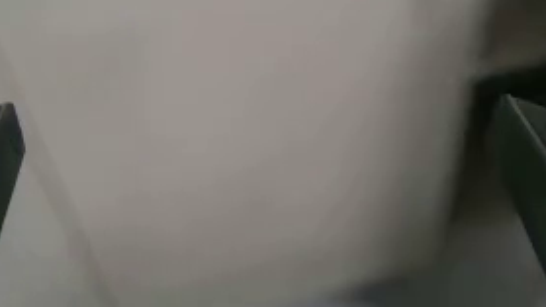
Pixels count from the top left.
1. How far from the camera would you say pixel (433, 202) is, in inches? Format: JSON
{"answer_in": 29.2}
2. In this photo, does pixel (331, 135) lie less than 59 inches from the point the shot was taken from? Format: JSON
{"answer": true}
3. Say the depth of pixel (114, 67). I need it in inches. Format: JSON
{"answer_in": 19.1}
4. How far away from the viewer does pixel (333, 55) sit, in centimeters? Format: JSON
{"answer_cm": 54.3}
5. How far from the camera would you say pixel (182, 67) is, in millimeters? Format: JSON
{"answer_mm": 507}
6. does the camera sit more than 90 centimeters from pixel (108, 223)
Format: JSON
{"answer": false}
